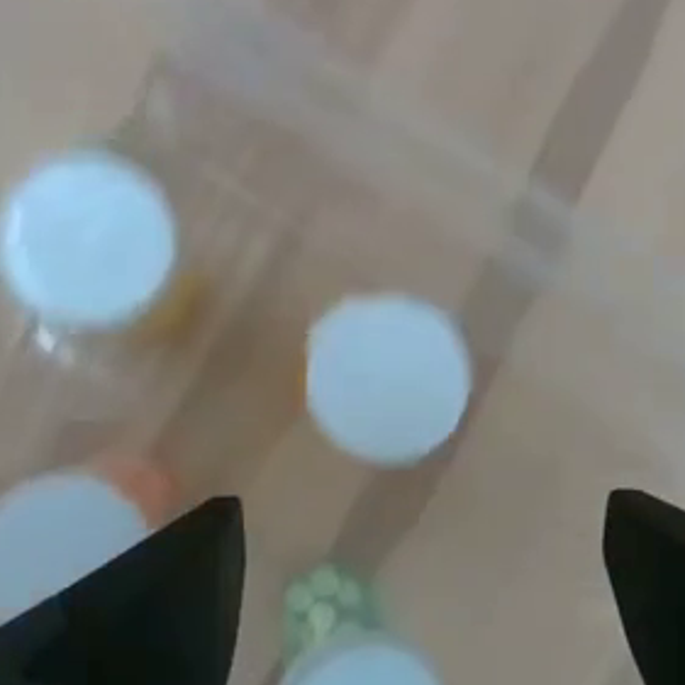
The estimated width of the white cap at (386, 383) is 3 cm.
The 3D distance between the white cap at (386, 383) and the pale round cap at (62, 525) comes to 5 cm.
The camera is separated from the white cap at (386, 383) by 13 cm.
